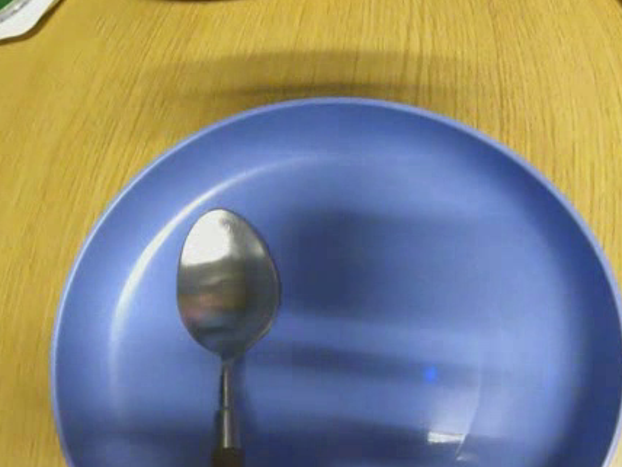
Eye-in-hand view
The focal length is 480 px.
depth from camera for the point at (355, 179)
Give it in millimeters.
187 millimeters
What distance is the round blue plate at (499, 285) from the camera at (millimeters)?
162 millimeters
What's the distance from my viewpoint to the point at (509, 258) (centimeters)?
16.4 centimeters
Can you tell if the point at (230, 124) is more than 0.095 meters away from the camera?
yes
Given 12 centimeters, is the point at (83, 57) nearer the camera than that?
no
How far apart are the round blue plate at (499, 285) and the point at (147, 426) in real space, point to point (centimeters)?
14.8 centimeters
